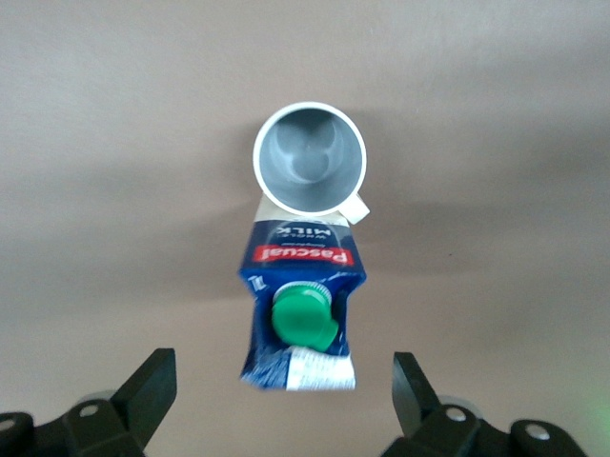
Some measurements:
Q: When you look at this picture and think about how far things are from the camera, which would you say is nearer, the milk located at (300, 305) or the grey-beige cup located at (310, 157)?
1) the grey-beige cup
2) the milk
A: 2
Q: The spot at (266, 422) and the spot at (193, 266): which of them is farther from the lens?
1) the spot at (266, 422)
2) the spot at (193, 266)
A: 1
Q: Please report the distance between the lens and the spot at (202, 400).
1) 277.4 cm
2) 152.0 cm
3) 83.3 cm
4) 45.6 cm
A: 4
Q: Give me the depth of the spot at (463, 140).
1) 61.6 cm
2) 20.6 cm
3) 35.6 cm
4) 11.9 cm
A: 3
